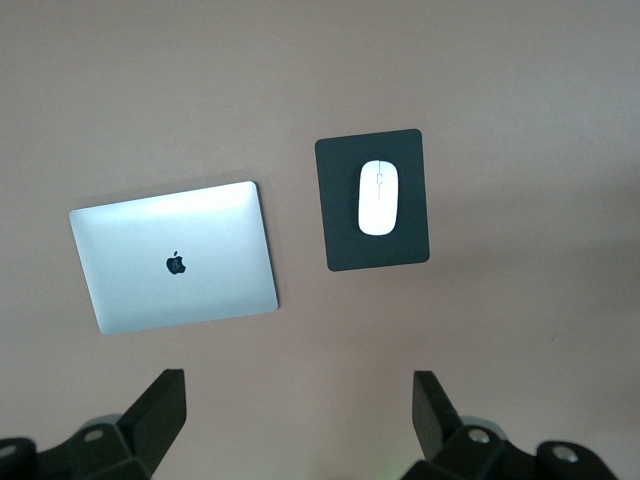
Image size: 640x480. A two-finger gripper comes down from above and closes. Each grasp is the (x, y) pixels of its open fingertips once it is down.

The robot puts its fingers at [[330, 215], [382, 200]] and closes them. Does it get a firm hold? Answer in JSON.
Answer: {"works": false, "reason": "finger_hits_object"}

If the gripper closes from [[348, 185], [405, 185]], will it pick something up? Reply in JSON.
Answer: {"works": true}

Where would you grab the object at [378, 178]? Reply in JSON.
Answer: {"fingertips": [[352, 197], [401, 198]]}

